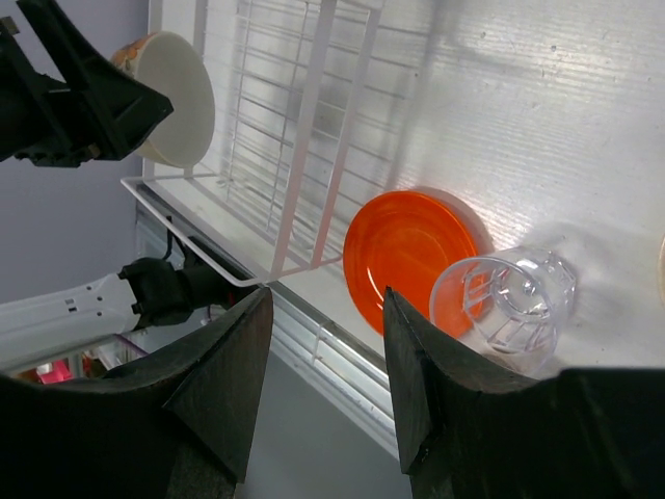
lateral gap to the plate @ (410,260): right by 72 millimeters
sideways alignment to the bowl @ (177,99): left by 146 millimeters
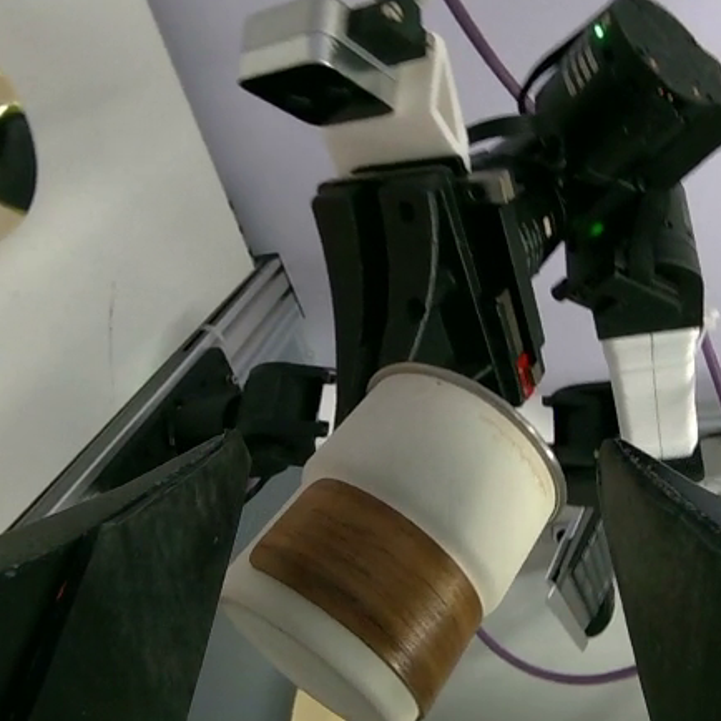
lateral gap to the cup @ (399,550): left by 5 millimeters
